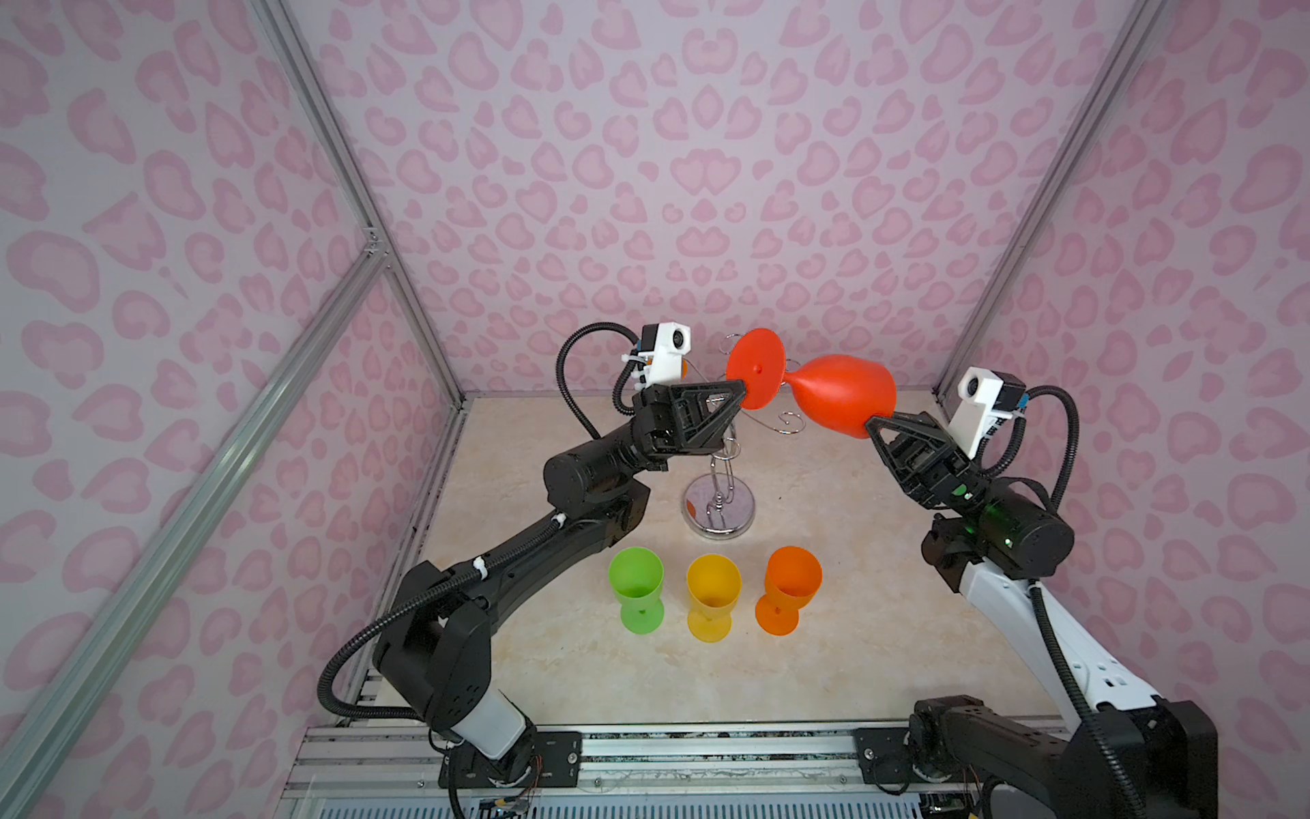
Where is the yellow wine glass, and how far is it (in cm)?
(714, 583), 81.3 cm
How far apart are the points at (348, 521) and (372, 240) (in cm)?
50.1
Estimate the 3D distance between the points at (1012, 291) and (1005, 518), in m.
0.714
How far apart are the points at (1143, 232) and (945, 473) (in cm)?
57.0
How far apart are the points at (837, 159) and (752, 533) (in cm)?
68.5
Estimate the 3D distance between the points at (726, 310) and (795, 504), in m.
0.434
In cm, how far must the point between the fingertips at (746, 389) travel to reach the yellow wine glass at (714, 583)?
43.2
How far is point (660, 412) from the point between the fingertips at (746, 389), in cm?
8.7
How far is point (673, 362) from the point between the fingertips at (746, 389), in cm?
9.2
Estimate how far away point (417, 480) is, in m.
1.116
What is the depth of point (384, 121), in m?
0.812
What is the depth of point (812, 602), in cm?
78.5
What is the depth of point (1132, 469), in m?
0.772
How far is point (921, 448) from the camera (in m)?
0.524
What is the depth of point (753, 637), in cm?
86.5
